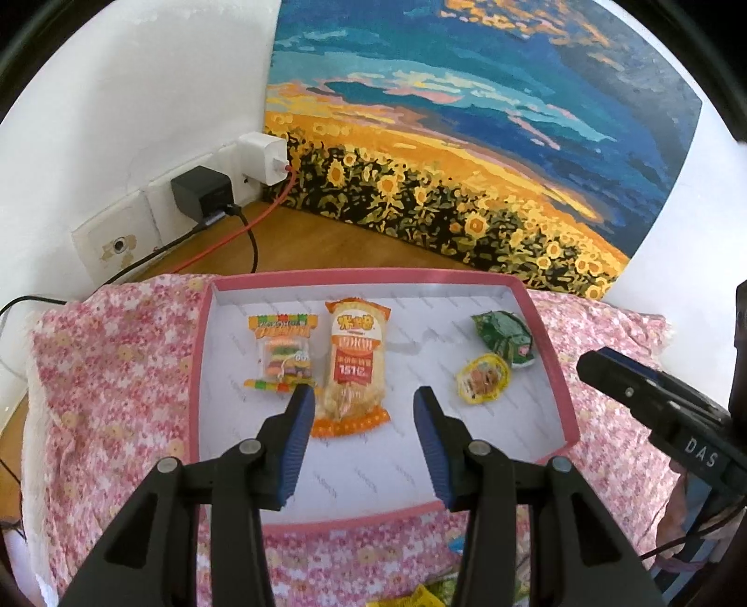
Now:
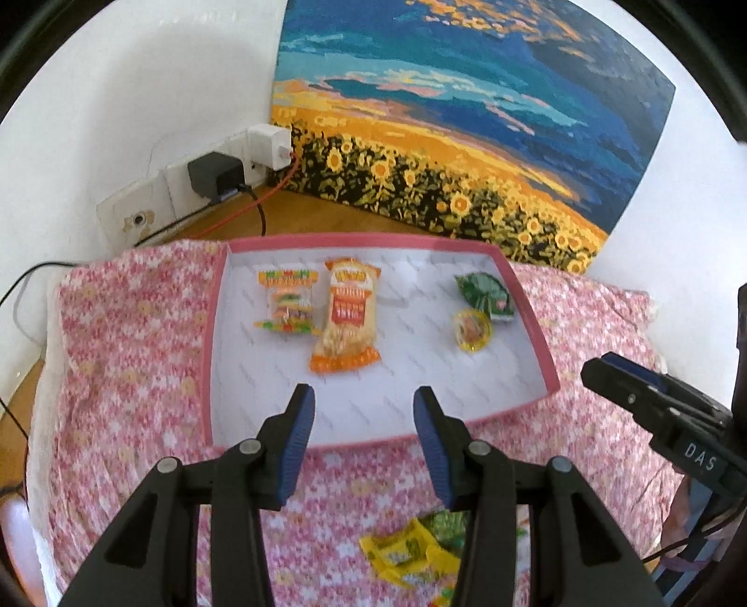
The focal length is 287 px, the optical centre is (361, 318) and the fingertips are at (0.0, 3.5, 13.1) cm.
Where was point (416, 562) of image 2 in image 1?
out of view
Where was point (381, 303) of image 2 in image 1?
[390, 350]
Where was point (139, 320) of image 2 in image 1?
[121, 366]
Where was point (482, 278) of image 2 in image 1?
[503, 319]
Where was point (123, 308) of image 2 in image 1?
[103, 355]
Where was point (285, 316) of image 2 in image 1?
[279, 374]
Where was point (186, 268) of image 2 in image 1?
[169, 308]
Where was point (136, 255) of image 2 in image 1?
[112, 294]
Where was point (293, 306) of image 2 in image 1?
[289, 360]
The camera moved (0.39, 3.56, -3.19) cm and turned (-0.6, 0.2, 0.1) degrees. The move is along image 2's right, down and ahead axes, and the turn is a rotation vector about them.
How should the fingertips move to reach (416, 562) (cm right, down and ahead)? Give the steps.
Match in image 1: out of view, so can't triangulate
Depth by eye ≈ 12.7 cm
Right of the camera ≈ 3.4 cm
Down from the camera ≈ 15.0 cm
Offset = (right, down, depth) - fingertips = (3.4, 15.0, 12.7) - (0.0, 3.5, 13.1) = (3.4, 11.5, -0.4) cm
Would the fingertips close on that exact spot? no
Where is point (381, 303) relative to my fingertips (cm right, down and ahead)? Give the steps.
Match in image 1: (390, 350)
Lens distortion: small
Corrected for the turn = (390, 350) rotated by (0.6, -0.2, -0.1) degrees = (389, 347)
Shift in y = 347 - 303 = 44 px
Pixels from centre = 347 - 318 = 29 px
Depth = (focal length · move down - pixels from centre · move ahead) / shift = (287 · 3.56 - 29 · (-3.19)) / 44 = (1021.72 - (-92.51)) / 44 = 1114.23 / 44 = 25.3 cm
Right of the camera = (x - centre x) · depth / focal length = (381 - 361) · 25.3 / 287 = 1.8 cm
Down from the camera = (y - centre y) · depth / focal length = (303 - 318) · 25.3 / 287 = -1.3 cm
Offset = (right, down, depth) - fingertips = (1.8, -1.3, 25.3) - (0.0, 3.5, 13.1) = (1.8, -4.8, 12.2) cm
Would the fingertips close on that exact spot? no
